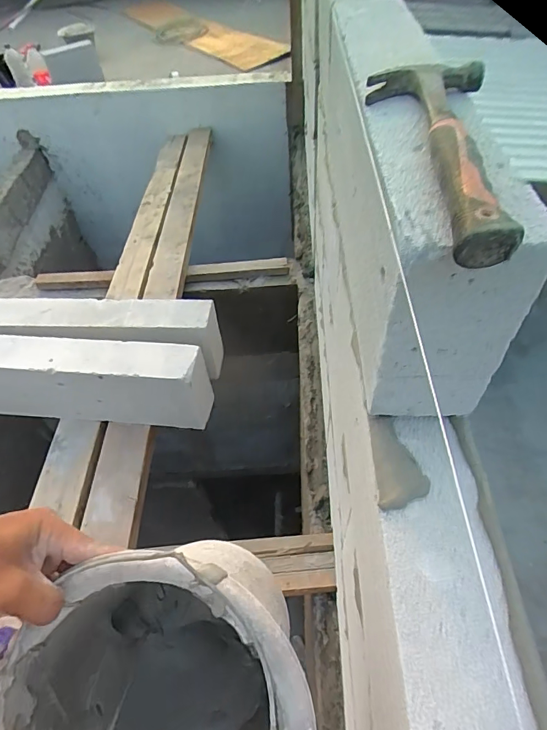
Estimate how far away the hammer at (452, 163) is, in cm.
32.8
